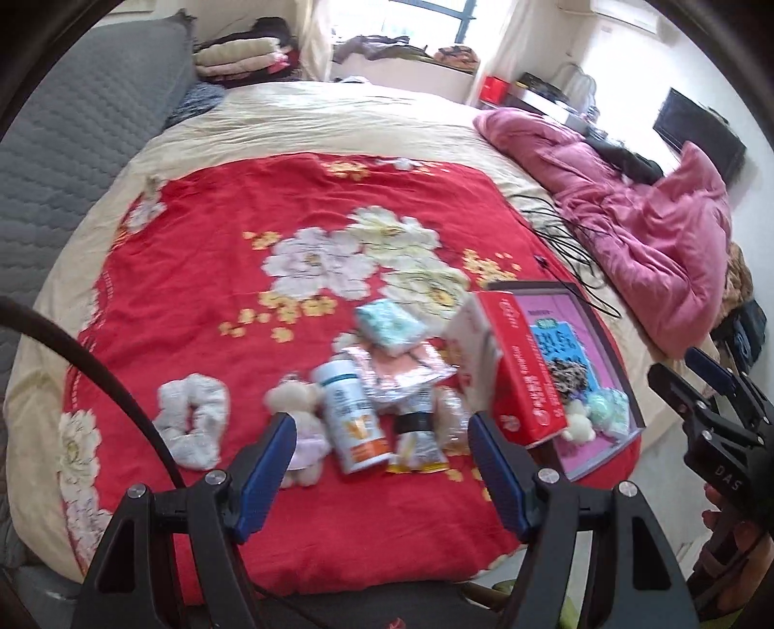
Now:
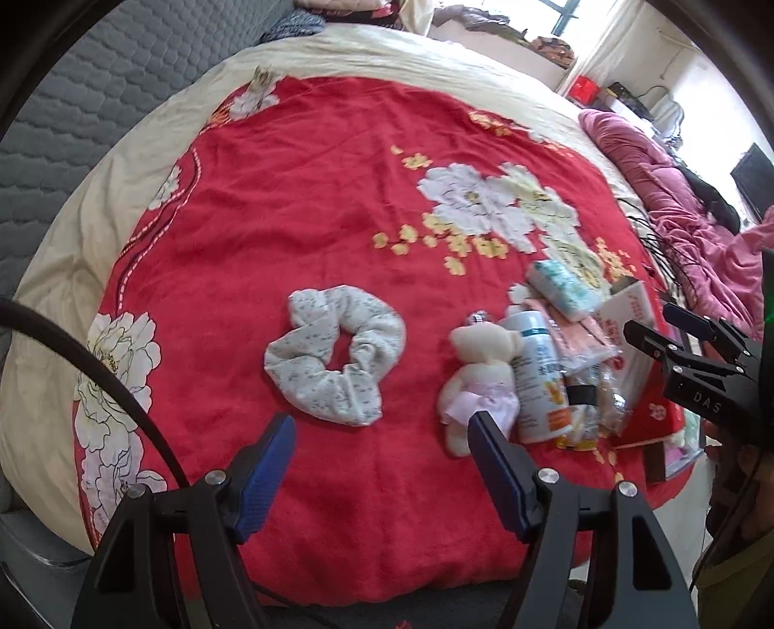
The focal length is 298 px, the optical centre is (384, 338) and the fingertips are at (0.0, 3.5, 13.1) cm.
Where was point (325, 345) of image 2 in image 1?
[178, 419]
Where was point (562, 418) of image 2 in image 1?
[367, 450]
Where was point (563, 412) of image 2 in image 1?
[366, 445]
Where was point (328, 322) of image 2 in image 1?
[177, 404]
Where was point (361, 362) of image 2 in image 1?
[199, 427]
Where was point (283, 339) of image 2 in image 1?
[157, 418]
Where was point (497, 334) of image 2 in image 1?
[294, 390]
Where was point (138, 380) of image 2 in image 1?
[90, 453]
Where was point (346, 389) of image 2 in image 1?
[192, 446]
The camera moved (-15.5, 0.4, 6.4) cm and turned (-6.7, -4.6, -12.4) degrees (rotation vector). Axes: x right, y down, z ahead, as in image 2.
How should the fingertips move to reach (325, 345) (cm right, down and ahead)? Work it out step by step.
Same point in image 1: (178, 419)
Lens distortion: too large to triangulate
Depth: about 19.2 cm
Right of the camera = (x - centre x) * depth / focal length = (325 - 384) * 19.2 / 298 = -3.8 cm
Down from the camera = (y - centre y) * depth / focal length = (345 - 338) * 19.2 / 298 = 0.5 cm
Offset = (right, down, depth) - fingertips = (-3.8, 0.5, 19.2) - (0.0, 3.5, 13.1) = (-3.8, -3.0, 6.1) cm
Between the fingers? no
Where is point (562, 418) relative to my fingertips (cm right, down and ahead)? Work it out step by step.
Same point in image 1: (367, 450)
Lens distortion: too large to triangulate
Depth: about 20.1 cm
Right of the camera: about 14.2 cm
Down from the camera: about 6.4 cm
Offset = (right, down, depth) - fingertips = (14.2, 6.4, 20.1) - (0.0, 3.5, 13.1) = (14.2, 2.9, 7.0) cm
Between the fingers? no
